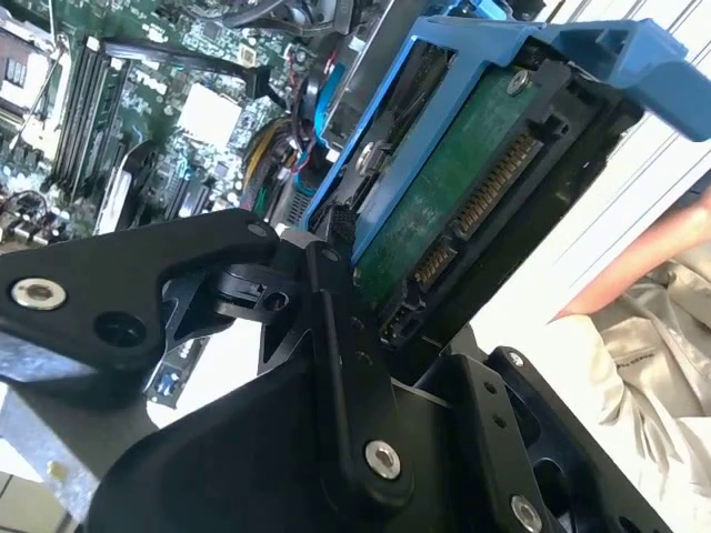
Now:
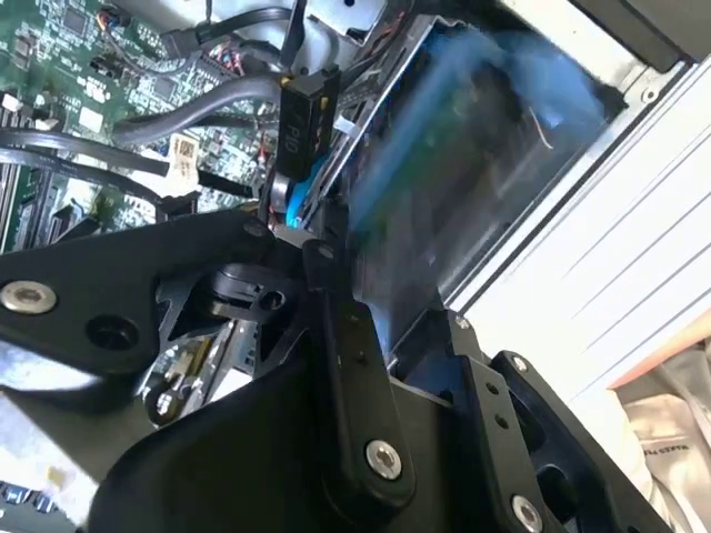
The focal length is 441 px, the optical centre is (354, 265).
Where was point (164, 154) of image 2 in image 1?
[210, 87]
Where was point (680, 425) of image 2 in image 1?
[647, 340]
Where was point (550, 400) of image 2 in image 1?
on the gripper
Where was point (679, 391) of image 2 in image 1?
[644, 313]
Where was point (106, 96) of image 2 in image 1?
[164, 39]
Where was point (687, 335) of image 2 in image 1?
[647, 257]
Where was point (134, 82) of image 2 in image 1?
[187, 27]
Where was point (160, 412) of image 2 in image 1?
hidden
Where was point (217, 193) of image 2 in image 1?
[251, 120]
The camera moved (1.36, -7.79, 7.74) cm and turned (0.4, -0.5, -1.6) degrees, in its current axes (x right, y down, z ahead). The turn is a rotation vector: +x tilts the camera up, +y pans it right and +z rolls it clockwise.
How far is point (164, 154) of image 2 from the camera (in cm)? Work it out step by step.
Match in image 1: (210, 87)
Lens distortion: small
With the camera's turn undone = (210, 87) rotated by (-0.4, 0.5, 1.6) degrees = (220, 87)
Disparity in y = 87 - 154 = -67 px
Pixels from centre = 87 - 265 = -178 px
Depth = (focal length * move down - pixels from centre * move ahead) / disparity = (441 * (-7.79) - (-178) * 7.74) / (-67) = (-3435.39 - (-1377.72)) / (-67) = -2057.67 / (-67) = 30.7 cm
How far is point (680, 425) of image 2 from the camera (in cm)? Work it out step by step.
Match in image 1: (647, 340)
Lens distortion: small
With the camera's turn undone = (647, 340) rotated by (-0.4, 0.5, 1.6) degrees = (651, 352)
Disparity in y = 352 - 425 = -73 px
Pixels from centre = 352 - 265 = 87 px
Depth = (focal length * move down - pixels from centre * move ahead) / disparity = (441 * (-7.79) - 87 * 7.74) / (-73) = (-3435.39 - 673.38) / (-73) = -4108.77 / (-73) = 56.3 cm
